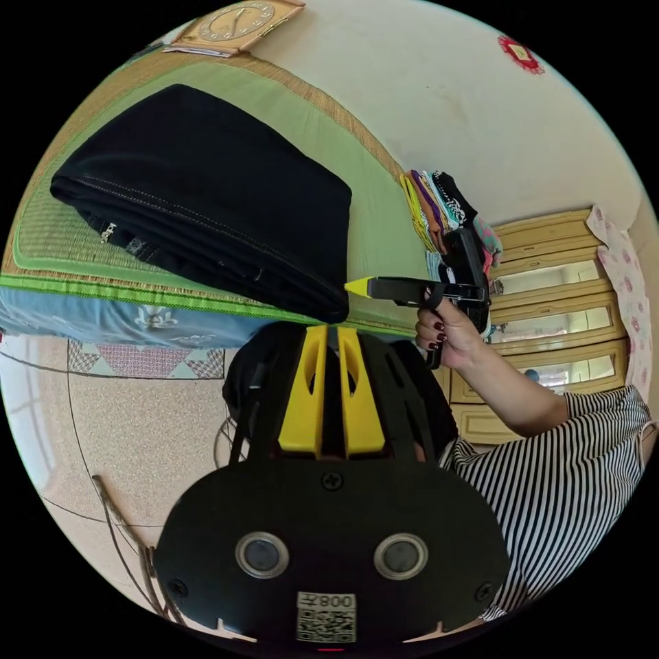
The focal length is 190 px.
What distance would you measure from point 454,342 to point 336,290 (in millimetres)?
169

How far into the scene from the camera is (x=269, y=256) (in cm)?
18.3

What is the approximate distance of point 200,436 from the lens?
0.600 metres

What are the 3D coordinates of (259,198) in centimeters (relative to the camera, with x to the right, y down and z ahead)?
(-10.2, -19.6, 22.4)

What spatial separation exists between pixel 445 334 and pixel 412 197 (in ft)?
3.033

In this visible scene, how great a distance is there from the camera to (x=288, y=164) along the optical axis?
263 mm

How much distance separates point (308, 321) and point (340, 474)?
0.232m

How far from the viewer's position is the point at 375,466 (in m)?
0.050

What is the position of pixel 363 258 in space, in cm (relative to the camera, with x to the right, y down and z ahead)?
(7.7, -17.8, 42.6)

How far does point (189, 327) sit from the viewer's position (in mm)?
220

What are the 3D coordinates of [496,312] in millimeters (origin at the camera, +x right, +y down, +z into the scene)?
(1386, -184, 1250)

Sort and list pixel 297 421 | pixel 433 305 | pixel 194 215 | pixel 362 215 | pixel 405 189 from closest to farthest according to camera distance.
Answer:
pixel 297 421, pixel 194 215, pixel 433 305, pixel 362 215, pixel 405 189

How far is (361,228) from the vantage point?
0.438 metres

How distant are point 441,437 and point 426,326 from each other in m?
0.281

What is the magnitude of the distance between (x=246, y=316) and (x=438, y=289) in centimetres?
22.4

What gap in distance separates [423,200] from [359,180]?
0.487 metres

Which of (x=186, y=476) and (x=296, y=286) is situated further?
(x=186, y=476)

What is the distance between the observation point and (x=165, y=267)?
139 millimetres

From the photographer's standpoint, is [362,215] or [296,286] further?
[362,215]

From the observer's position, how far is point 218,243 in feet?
0.505

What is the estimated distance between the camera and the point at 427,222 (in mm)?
754

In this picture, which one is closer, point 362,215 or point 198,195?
point 198,195

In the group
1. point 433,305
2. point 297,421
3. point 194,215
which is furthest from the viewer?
point 433,305
